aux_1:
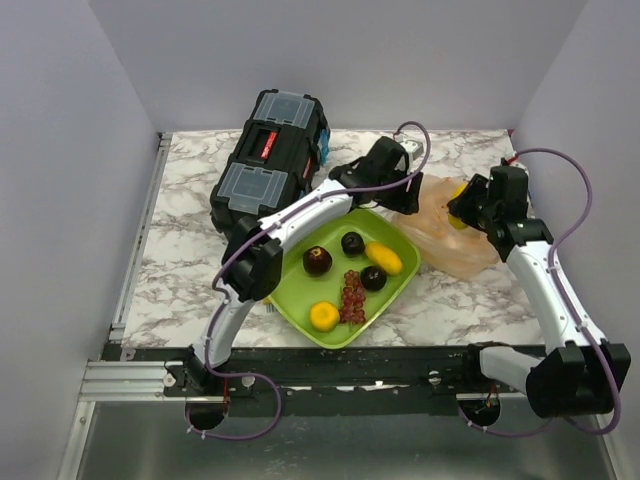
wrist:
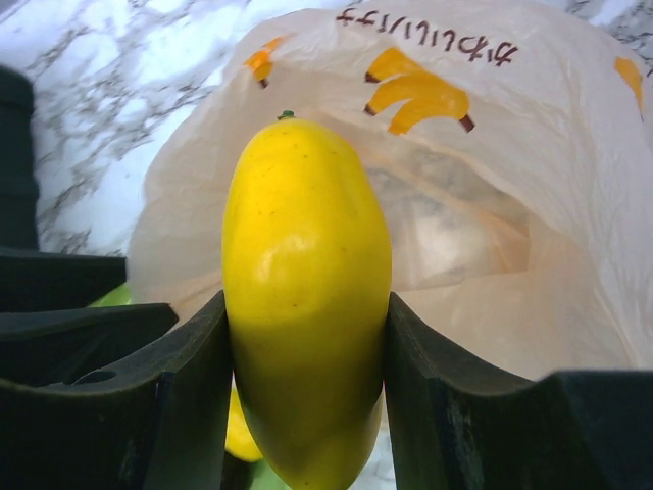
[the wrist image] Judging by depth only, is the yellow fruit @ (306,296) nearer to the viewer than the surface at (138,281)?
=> yes
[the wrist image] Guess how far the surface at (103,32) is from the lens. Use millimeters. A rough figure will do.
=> roughly 424 mm
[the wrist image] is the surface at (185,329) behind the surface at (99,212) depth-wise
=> no
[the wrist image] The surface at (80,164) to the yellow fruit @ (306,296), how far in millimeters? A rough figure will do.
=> roughly 437 mm
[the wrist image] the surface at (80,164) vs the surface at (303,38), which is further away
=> the surface at (80,164)
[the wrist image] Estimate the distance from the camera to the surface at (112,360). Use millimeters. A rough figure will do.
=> roughly 188 mm
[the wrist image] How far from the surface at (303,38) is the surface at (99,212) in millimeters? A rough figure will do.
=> roughly 339 mm
